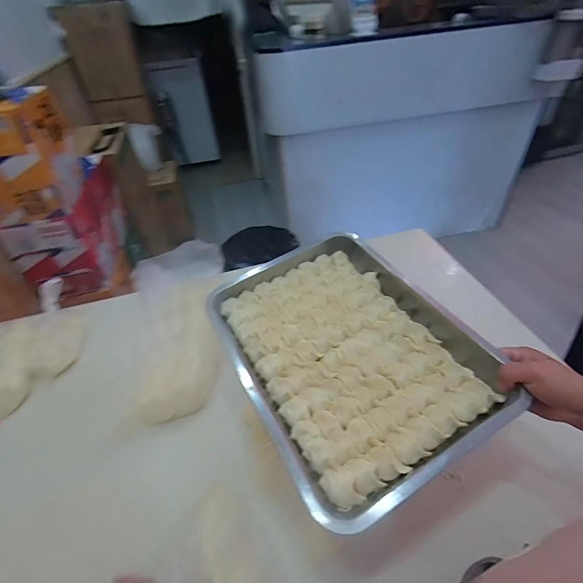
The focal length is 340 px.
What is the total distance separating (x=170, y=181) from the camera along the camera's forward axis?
6.752 feet

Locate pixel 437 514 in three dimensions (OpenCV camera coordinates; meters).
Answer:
(0.210, 0.321, 0.487)

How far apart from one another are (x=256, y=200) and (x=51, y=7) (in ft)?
4.734

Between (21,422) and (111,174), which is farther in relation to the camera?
(111,174)

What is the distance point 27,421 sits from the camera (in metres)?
0.620

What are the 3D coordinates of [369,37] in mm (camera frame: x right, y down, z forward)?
(310, -1007, 1340)

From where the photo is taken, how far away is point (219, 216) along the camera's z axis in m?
2.388

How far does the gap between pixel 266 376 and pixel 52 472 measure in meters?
0.418

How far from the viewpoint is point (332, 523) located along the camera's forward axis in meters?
0.329

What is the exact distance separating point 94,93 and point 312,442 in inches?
93.26

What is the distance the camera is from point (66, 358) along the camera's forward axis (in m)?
0.705

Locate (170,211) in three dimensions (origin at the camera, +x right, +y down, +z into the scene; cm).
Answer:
(-73.8, -49.0, 206.4)

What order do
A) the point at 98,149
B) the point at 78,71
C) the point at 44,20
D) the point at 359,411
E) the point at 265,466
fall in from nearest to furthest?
the point at 359,411, the point at 265,466, the point at 98,149, the point at 44,20, the point at 78,71

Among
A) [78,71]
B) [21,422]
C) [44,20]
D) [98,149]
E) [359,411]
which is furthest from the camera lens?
[78,71]

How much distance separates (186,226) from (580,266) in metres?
2.201

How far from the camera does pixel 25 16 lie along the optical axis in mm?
1615

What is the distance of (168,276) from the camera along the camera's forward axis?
0.777 metres

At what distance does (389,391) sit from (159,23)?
8.910ft

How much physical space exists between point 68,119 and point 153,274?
5.997 ft

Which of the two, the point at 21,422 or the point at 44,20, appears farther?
the point at 44,20

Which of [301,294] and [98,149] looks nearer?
[301,294]

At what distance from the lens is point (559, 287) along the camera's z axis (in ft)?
5.562

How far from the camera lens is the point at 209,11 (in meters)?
2.074
